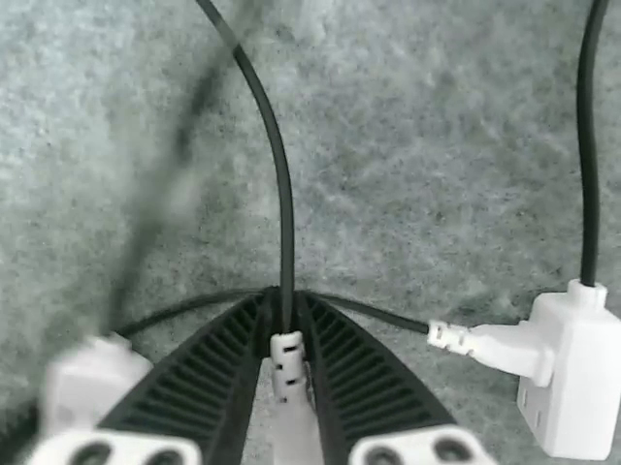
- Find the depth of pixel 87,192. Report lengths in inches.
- 6.0 in
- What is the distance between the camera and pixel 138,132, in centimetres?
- 14.6 cm
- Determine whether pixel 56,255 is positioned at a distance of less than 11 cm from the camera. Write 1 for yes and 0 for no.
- 0
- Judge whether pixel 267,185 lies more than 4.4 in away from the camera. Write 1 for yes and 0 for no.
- 1
